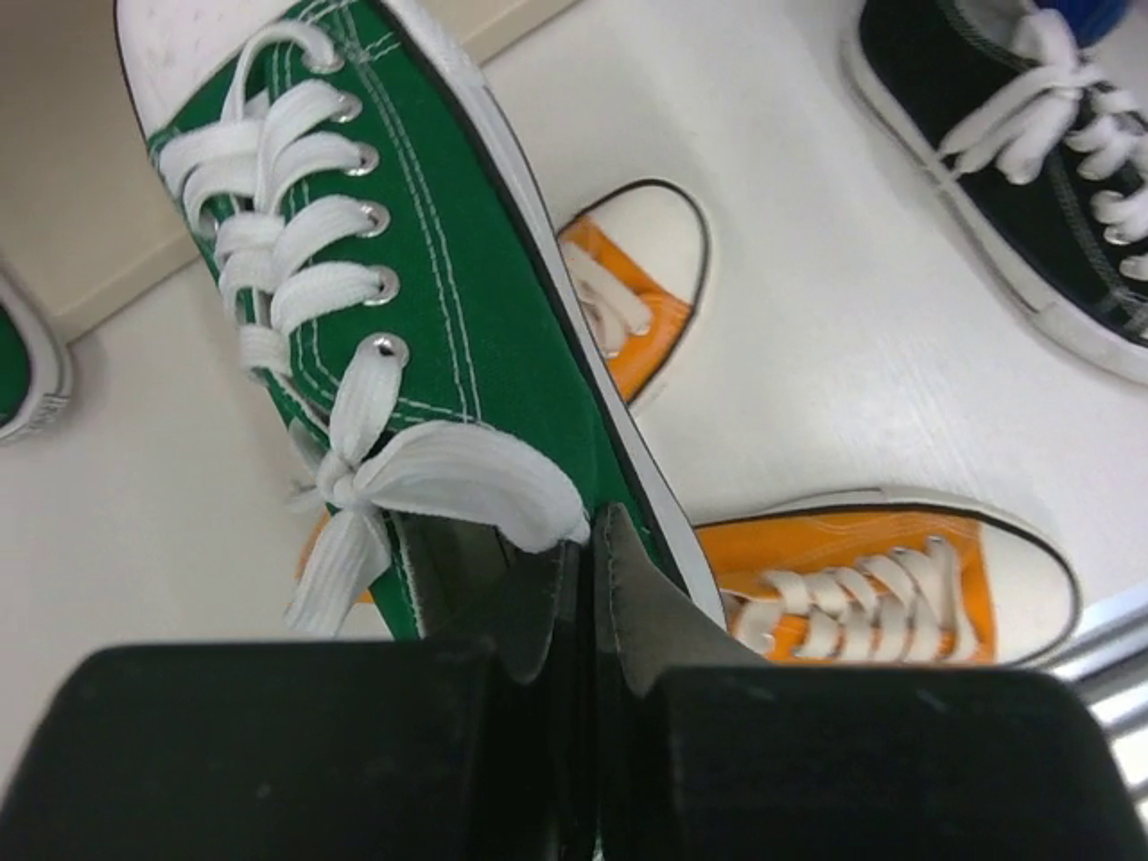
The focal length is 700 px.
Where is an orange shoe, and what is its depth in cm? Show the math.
Position in the image: (635, 252)
Edges: (614, 197), (677, 346)
Span in the image = √((677 − 614)² + (346 − 197)²) = 162 px
Actual span ≈ 7.4 cm
Distance = focal length × actual span ÷ span in the image = 700 × 7.4 ÷ 162 = 32.0 cm
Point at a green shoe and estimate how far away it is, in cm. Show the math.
Position in the image: (336, 153)
Edges: (244, 364), (563, 269)
Span in the image = √((563 − 244)² + (364 − 269)²) = 333 px
Actual span ≈ 7.5 cm
Distance = focal length × actual span ÷ span in the image = 700 × 7.5 ÷ 333 = 15.8 cm
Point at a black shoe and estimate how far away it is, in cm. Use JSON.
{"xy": [1030, 144], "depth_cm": 29.3}
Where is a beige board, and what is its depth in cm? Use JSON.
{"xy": [94, 234], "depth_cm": 35.3}
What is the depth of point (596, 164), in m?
0.367
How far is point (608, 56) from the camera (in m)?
0.371
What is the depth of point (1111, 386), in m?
0.342
